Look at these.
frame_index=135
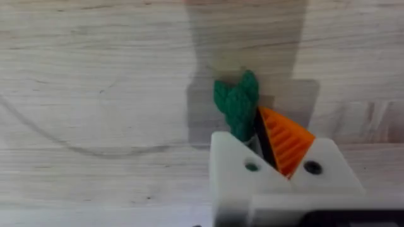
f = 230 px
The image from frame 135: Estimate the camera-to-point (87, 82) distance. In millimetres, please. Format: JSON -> {"result_mm": 164}
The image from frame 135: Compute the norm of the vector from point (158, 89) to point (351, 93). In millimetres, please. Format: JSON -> {"result_mm": 141}
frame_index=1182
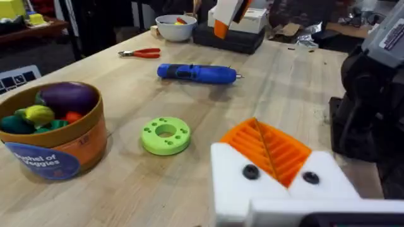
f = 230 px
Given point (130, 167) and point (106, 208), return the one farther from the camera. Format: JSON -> {"result": "point (130, 167)"}
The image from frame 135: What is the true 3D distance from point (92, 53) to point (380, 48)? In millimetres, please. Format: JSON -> {"result_mm": 192}
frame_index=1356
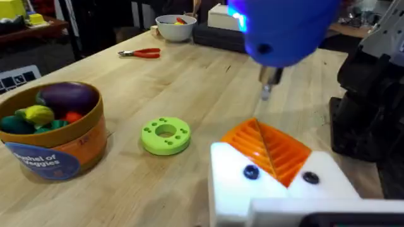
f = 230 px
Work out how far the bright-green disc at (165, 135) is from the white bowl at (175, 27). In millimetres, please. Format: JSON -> {"result_mm": 505}
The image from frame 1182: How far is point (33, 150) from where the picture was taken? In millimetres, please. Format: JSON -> {"result_mm": 285}
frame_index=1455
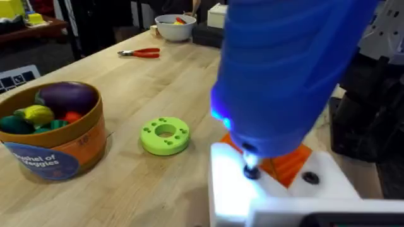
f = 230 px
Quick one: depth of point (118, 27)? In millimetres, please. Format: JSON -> {"result_mm": 2589}
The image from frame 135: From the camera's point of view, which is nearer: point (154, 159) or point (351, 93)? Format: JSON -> {"result": "point (351, 93)"}
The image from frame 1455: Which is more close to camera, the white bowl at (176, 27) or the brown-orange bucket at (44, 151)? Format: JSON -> {"result": "brown-orange bucket"}
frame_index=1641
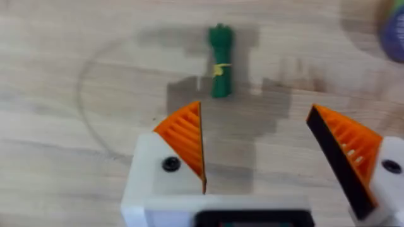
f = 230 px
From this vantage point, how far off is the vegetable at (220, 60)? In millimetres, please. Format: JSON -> {"result_mm": 326}
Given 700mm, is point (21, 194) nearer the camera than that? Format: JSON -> {"result": true}
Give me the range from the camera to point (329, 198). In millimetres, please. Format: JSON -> {"result_mm": 373}
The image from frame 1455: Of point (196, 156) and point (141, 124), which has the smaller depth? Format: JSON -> {"result": "point (196, 156)"}
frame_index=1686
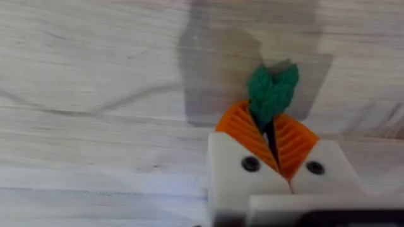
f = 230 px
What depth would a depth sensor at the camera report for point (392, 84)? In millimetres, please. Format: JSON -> {"result_mm": 169}
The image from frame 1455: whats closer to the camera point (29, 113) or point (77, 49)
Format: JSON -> {"result": "point (29, 113)"}
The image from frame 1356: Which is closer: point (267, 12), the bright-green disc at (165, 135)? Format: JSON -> {"result": "point (267, 12)"}
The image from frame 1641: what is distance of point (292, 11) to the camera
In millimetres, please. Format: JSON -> {"result_mm": 338}
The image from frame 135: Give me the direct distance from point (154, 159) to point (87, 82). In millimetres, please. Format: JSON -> {"result_mm": 82}
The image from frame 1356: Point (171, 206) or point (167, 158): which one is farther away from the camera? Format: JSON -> {"result": "point (167, 158)"}
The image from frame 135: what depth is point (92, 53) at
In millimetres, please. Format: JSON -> {"result_mm": 154}
